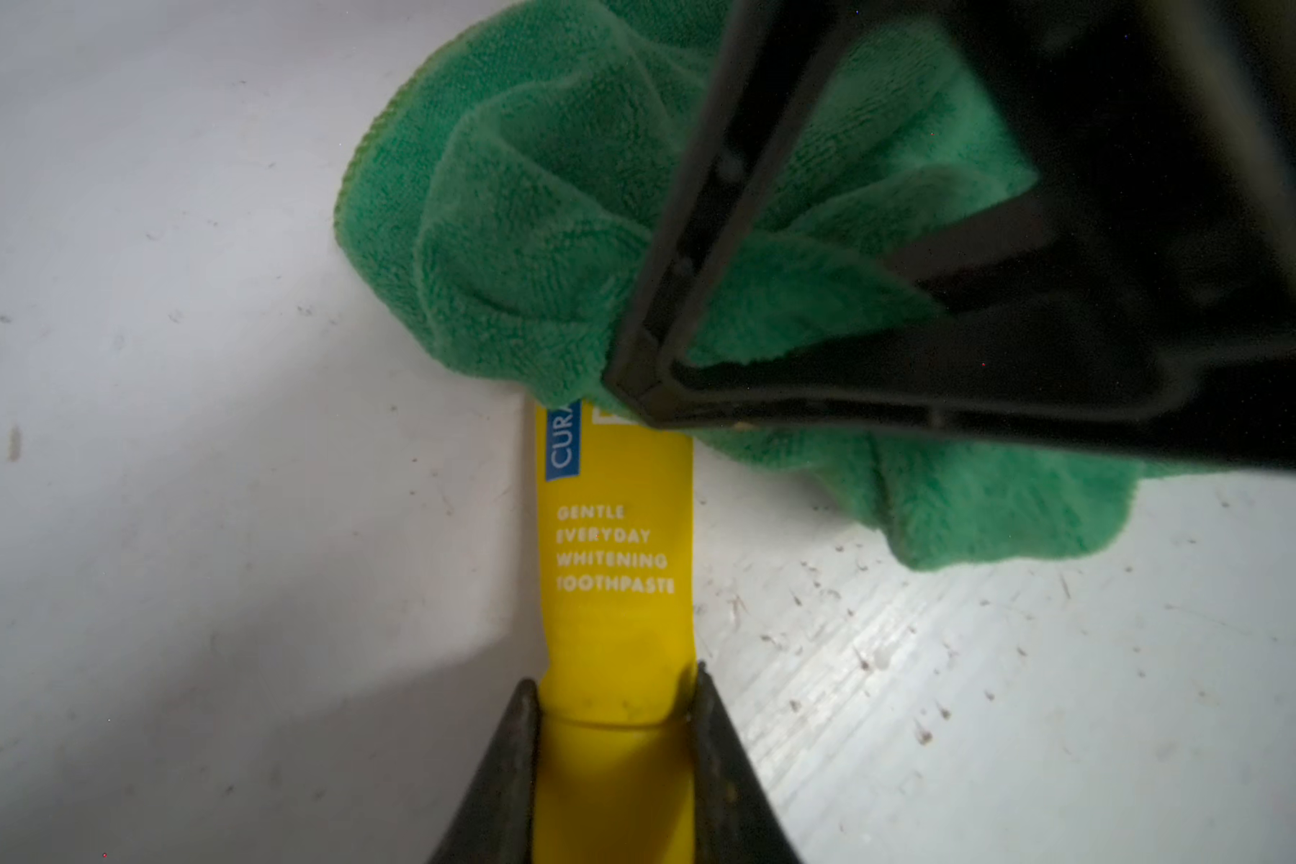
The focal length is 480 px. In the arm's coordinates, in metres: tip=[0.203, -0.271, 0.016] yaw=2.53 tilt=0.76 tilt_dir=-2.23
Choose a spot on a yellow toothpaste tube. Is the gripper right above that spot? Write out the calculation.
Yellow toothpaste tube: pixel (617, 552)
Where the gripper would land: (602, 698)
Gap right in the image ≈ 0.002 m
Gap up in the image ≈ 0.026 m
Image right, in the arm's axes = (cos(yaw), sin(yaw)) = (cos(2.53), sin(2.53)) = (-0.819, 0.574)
Image up, in the arm's axes = (-sin(yaw), cos(yaw)) = (-0.574, -0.819)
Move = gap right × image right + gap up × image up = 0.002 × (-0.819, 0.574) + 0.026 × (-0.574, -0.819) = (-0.017, -0.020) m
Goal = tip + move = (0.203, -0.271) + (-0.017, -0.020) = (0.186, -0.291) m
Length of the move = √((-0.017)² + (-0.020)²) = 0.026 m
Lined up (within 0.02 m)? 0.026 ≥ 0.02, so no
